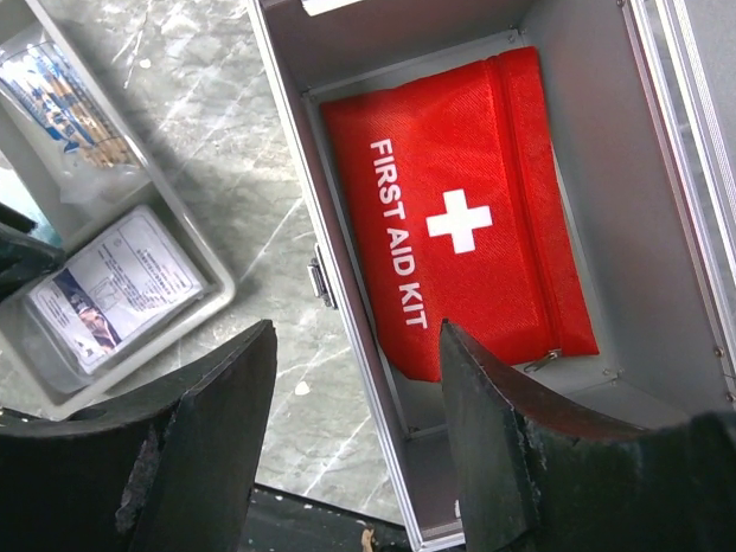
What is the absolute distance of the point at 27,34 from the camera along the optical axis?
297 millimetres

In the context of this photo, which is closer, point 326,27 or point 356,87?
point 326,27

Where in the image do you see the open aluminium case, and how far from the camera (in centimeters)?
(577,63), 24.5 centimeters

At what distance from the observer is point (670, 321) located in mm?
232

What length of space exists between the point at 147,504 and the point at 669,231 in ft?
0.761

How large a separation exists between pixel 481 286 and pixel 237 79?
0.690 ft

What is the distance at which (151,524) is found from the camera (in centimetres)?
6.9

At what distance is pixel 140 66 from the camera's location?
1.025ft

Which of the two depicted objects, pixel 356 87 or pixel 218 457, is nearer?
pixel 218 457

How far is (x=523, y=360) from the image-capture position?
0.898 feet

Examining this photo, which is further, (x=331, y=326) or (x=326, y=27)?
(x=331, y=326)

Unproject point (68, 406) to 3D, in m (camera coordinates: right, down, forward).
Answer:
(-0.185, 0.081, 0.287)

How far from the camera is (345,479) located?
0.320 m

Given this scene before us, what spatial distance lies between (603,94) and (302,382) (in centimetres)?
24.7

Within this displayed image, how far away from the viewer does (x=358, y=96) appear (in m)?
0.291

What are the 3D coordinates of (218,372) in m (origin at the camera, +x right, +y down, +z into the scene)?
(-0.031, 0.020, 0.098)

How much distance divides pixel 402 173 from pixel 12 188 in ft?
0.852

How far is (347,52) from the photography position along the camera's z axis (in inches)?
10.40
